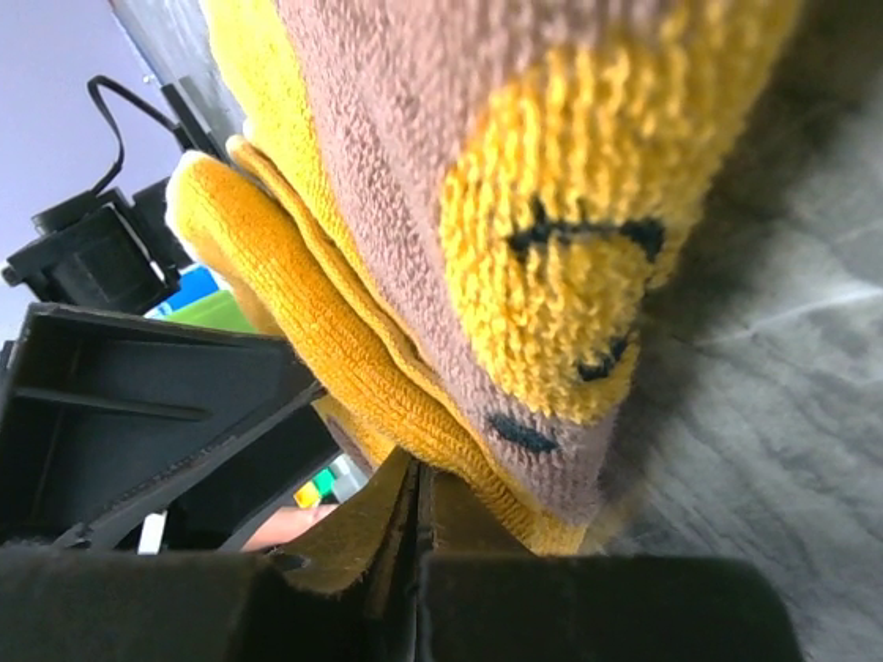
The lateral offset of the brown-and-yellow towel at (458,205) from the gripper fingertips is 0.7 cm to the right.
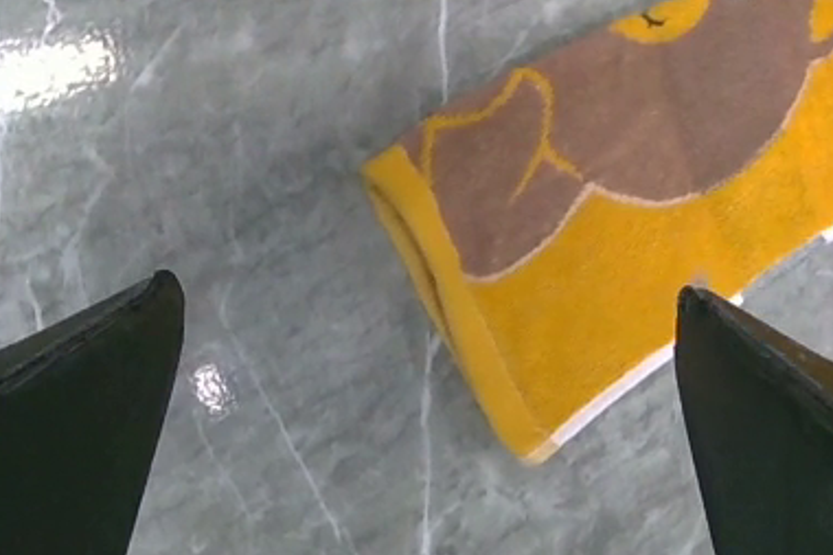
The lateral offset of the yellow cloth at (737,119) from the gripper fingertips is 11.3 cm to the right.
